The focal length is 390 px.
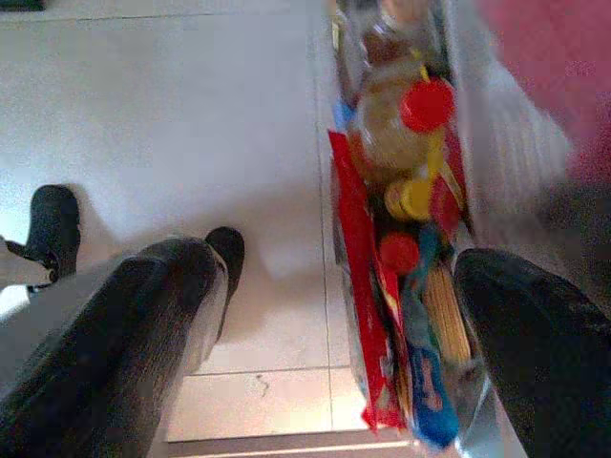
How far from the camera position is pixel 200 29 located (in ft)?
2.064

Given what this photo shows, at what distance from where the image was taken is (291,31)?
2.076 ft

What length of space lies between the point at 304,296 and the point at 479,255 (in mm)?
581

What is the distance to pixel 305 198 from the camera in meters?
0.649

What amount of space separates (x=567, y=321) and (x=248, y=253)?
23.91 inches

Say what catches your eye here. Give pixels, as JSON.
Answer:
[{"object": "door rack", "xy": [401, 287]}]

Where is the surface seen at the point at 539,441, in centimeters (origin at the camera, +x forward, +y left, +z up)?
(7.1, -4.3, -4.0)

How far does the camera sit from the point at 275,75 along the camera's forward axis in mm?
638

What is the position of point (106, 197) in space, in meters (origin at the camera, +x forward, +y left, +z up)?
(0.642, 0.332, 0.044)

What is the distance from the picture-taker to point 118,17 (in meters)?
0.623

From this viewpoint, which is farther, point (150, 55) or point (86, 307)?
point (150, 55)

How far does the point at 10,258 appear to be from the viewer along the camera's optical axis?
517 millimetres

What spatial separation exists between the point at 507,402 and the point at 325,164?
0.582 m

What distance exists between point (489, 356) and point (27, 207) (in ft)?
2.453

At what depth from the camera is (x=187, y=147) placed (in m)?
0.637

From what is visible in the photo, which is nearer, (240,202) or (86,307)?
(86,307)

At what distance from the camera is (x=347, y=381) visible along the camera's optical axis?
2.198ft
